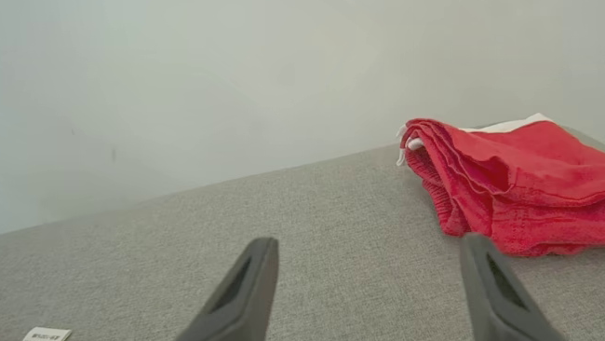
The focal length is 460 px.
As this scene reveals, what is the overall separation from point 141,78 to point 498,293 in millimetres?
565

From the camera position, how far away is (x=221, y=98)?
1.963ft

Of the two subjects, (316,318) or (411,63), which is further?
(411,63)

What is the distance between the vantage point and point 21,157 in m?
0.614

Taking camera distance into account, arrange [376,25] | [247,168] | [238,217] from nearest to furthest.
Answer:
[238,217]
[376,25]
[247,168]

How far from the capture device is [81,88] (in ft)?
1.933

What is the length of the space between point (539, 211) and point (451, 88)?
0.403 m

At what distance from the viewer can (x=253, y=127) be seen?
2.005ft

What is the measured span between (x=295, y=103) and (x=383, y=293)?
393 millimetres

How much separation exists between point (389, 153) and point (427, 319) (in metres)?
0.242

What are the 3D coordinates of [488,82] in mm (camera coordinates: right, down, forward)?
(249, -120, 601)

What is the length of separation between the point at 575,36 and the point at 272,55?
1.317 ft

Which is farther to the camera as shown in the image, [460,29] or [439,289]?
[460,29]

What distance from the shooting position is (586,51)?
591 millimetres

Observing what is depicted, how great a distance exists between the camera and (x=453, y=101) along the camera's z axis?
60.8 cm

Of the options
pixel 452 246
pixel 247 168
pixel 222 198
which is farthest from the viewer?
pixel 247 168

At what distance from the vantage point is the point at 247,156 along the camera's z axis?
62.4cm

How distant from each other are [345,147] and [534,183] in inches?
16.00

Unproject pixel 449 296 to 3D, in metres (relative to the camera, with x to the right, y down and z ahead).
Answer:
(0.078, 0.068, 0.231)

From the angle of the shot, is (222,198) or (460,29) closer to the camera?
(222,198)

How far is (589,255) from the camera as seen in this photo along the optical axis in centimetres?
23.5

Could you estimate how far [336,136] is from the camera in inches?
24.36

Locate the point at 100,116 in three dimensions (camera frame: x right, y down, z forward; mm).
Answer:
(-236, -60, 601)
